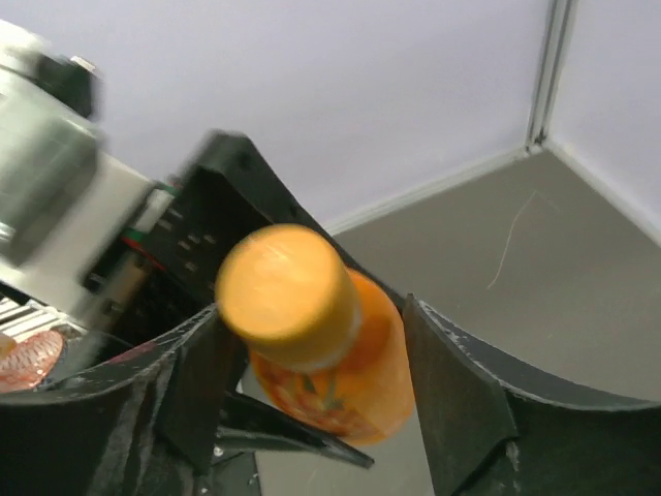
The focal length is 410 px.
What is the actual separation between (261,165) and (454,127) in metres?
0.72

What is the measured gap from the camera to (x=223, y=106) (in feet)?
2.09

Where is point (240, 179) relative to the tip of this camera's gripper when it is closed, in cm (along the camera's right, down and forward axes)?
(-3.2, -4.9, 1.2)

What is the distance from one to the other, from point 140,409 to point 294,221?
0.12 m

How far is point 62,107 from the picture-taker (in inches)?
4.19

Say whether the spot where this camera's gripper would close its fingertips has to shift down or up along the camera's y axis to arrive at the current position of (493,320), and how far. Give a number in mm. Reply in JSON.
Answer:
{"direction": "down", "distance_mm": 87}

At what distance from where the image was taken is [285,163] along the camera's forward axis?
74.7 cm

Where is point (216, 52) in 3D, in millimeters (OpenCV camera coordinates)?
(-163, -285, 575)

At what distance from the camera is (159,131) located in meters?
0.63

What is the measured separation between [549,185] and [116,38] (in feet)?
2.46

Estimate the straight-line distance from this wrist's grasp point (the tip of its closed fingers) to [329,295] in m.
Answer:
0.04

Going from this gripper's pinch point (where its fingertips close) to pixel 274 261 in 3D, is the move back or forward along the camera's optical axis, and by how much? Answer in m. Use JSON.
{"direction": "back", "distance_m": 0.027}

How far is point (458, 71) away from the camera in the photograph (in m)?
0.72

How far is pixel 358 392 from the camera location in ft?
0.46

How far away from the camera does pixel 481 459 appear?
0.252ft

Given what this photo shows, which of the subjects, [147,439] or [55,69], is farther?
[55,69]

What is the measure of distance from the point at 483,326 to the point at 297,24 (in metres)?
0.53

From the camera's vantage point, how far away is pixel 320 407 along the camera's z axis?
138 millimetres

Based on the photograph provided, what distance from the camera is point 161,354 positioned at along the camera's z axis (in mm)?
91

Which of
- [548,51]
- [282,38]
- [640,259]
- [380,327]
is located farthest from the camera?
[548,51]

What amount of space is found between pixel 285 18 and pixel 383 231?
399 millimetres

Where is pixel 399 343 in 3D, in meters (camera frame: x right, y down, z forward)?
(0.027, 0.035, 0.156)

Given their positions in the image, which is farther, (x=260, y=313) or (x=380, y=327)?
(x=380, y=327)

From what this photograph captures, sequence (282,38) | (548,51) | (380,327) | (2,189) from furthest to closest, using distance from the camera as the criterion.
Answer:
(548,51)
(282,38)
(380,327)
(2,189)

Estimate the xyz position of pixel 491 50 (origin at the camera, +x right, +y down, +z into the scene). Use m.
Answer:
(0.282, -0.353, 0.703)

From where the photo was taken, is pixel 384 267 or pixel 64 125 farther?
pixel 384 267

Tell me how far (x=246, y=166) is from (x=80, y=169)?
0.06 meters
